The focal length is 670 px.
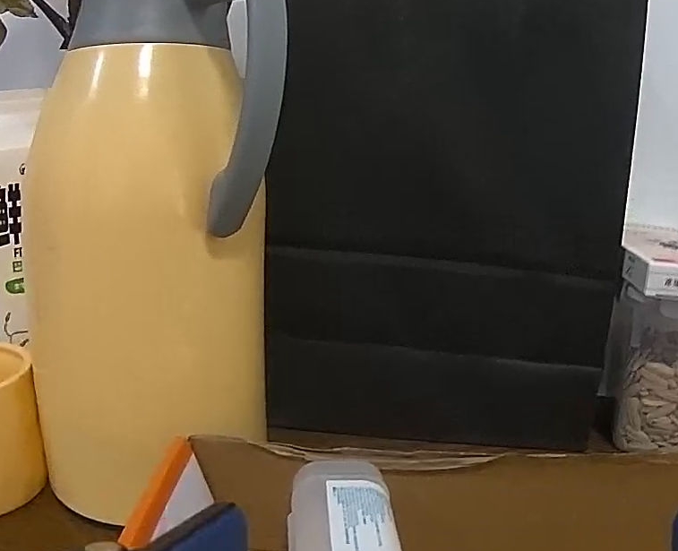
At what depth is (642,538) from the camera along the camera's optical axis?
0.300m

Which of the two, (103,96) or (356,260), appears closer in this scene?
(103,96)

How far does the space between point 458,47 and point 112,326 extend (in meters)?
0.271

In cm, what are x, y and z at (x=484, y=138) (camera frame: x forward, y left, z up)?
(42.0, -9.1, 9.0)

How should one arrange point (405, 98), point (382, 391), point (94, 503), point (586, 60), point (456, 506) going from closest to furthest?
1. point (456, 506)
2. point (94, 503)
3. point (586, 60)
4. point (405, 98)
5. point (382, 391)

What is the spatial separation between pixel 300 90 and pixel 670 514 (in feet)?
1.122

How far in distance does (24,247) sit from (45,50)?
1.039 ft

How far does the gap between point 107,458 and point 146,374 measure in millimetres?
52

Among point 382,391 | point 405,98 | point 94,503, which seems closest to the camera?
point 94,503

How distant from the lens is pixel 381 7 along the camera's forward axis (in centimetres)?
41.9

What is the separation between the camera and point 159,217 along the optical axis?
30.9cm

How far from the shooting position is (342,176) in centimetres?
44.0

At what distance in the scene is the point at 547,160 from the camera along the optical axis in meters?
0.412

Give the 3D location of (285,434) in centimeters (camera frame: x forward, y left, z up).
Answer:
(46.6, 4.0, -11.1)

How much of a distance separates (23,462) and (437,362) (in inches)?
10.85

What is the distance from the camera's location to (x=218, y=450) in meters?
0.298

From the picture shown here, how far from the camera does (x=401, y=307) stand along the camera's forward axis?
0.447 m

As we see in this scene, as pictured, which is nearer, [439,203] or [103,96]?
[103,96]

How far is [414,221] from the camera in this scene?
438mm

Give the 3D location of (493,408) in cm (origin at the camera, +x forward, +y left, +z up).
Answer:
(44.6, -10.5, -9.1)

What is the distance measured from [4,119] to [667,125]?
50.4 centimetres

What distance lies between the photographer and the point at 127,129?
0.304m

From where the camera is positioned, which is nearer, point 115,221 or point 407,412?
point 115,221
